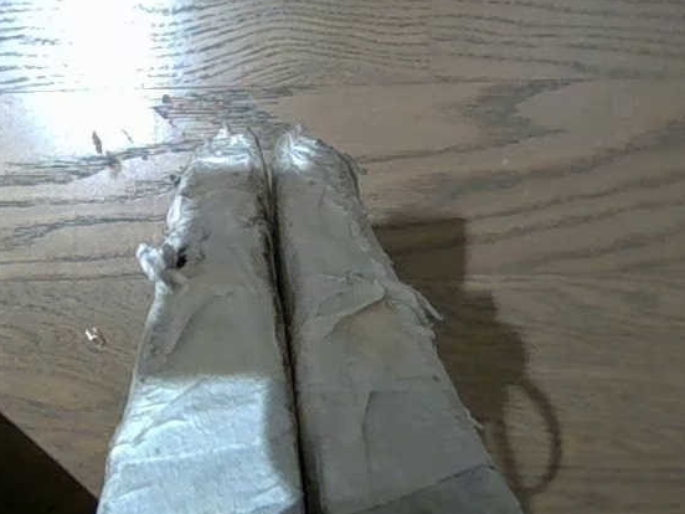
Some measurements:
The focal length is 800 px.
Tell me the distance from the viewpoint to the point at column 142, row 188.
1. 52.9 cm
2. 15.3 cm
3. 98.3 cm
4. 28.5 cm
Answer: 1. 52.9 cm
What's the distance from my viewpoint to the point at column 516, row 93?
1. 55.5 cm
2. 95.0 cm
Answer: 1. 55.5 cm
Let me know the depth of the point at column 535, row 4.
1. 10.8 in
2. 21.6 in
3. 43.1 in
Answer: 2. 21.6 in
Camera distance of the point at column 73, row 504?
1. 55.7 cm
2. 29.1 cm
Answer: 1. 55.7 cm
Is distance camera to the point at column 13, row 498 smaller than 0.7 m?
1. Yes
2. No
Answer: 1. Yes
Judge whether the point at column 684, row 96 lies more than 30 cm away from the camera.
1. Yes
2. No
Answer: 1. Yes
